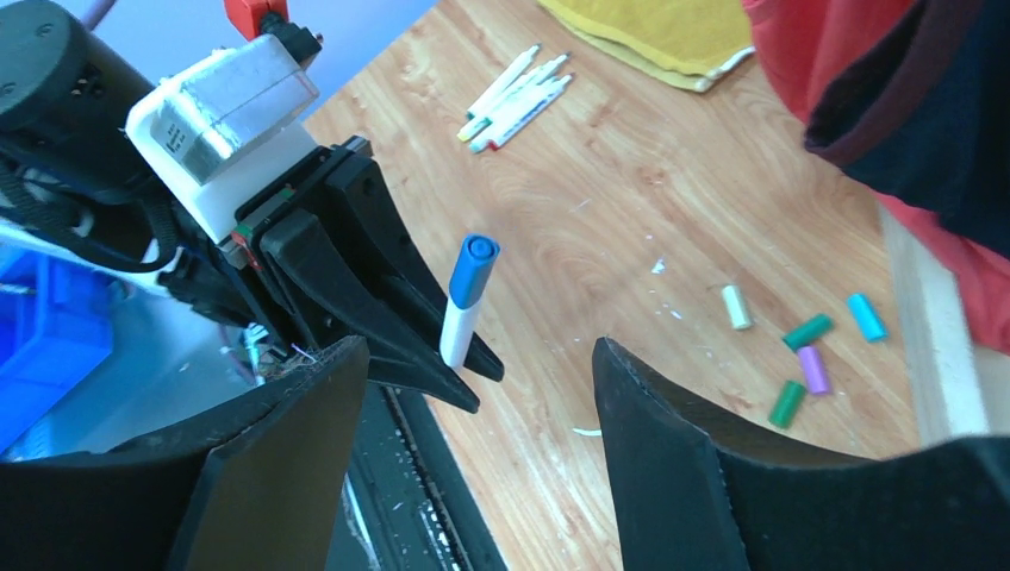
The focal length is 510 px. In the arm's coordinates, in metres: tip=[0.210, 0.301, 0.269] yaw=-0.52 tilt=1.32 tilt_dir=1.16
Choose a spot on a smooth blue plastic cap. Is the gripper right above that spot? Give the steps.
Smooth blue plastic cap: pixel (867, 320)
Spot straight below the gripper: (642, 449)
Offset right in the image ≈ 0.152 m
Offset up in the image ≈ 0.070 m
Image right, in the arm's axes = (cos(yaw), sin(yaw)) = (cos(-0.52), sin(-0.52)) = (0.868, -0.497)
Image up, in the arm's axes = (-sin(yaw), cos(yaw)) = (0.497, 0.868)
Move = offset right × image right + offset up × image up = 0.152 × (0.868, -0.497) + 0.070 × (0.497, 0.868) = (0.167, -0.015) m
New position = tip + move = (0.210, 0.301) + (0.167, -0.015) = (0.377, 0.286) m
Length of the move = √(0.167² + (-0.015)²) = 0.168 m
Lined up (within 0.02 m)? 0.168 ≥ 0.02, so no
